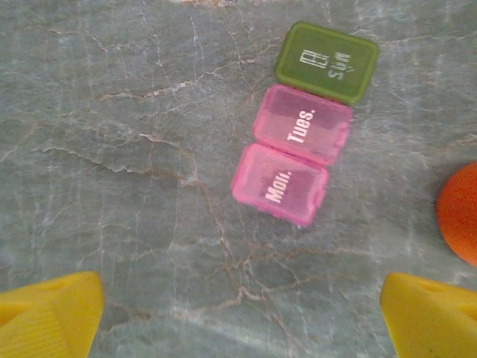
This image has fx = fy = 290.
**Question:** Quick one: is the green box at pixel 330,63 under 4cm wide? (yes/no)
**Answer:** Yes

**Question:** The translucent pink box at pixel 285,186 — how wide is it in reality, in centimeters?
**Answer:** ~3cm

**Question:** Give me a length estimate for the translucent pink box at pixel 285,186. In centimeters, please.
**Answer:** ~4cm

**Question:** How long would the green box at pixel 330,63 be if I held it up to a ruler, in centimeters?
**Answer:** ~4cm

